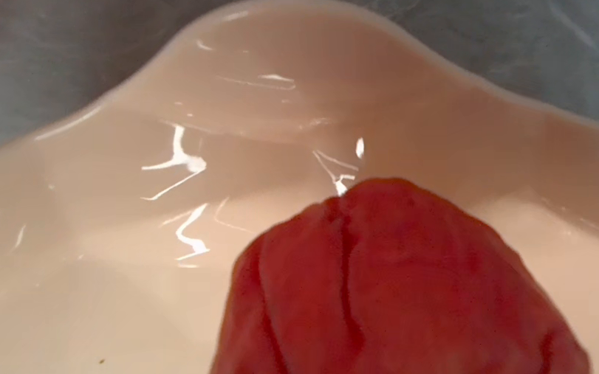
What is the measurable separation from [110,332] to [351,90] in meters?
0.109

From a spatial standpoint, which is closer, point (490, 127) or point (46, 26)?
point (490, 127)

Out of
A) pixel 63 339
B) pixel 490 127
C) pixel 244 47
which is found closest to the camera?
pixel 244 47

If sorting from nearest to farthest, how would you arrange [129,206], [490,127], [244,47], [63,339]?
[244,47] → [490,127] → [129,206] → [63,339]

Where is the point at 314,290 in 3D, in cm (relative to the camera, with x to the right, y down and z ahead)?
(0.3, 1.4, 7.7)

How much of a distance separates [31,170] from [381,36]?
0.244 ft

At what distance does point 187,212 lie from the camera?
0.146m

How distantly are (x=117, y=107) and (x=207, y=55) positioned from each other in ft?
0.083

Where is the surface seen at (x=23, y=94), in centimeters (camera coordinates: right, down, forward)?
(-7.8, -2.6, 15.6)

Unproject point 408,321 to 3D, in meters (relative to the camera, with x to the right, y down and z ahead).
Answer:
(0.016, 0.018, 0.071)

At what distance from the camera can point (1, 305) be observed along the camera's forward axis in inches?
5.47

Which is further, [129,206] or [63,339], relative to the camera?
[63,339]

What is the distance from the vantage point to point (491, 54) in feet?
0.468

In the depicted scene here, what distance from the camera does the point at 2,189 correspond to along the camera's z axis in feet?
0.359

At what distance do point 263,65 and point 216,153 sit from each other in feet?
0.126

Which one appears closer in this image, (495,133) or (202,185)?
(495,133)

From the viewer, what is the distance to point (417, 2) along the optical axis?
13.9 centimetres

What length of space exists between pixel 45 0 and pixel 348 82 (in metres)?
0.100

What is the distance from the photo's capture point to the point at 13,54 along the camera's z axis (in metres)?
0.152

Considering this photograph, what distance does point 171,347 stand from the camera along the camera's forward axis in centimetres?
17.3

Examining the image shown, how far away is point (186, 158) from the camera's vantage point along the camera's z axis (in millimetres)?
121

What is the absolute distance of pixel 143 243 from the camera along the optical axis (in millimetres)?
152
